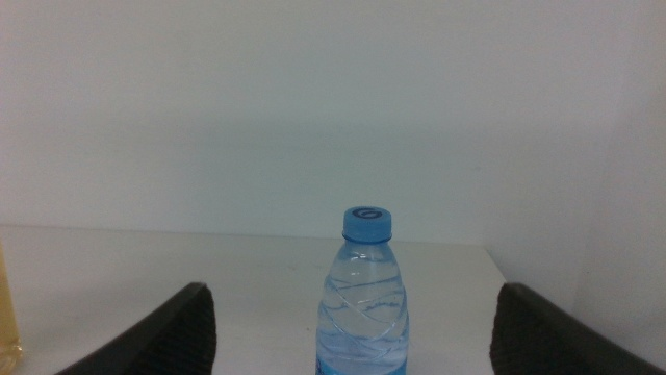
In image terms, the vertical direction the bottle at pixel (364, 317) must move to reach the blue cap at pixel (366, 229) is up.
Looking at the bottle at pixel (364, 317), you'd find the gripper off to the left in this shot.
In image coordinates, the blue cap at pixel (366, 229) lies on the following side of the gripper: right.
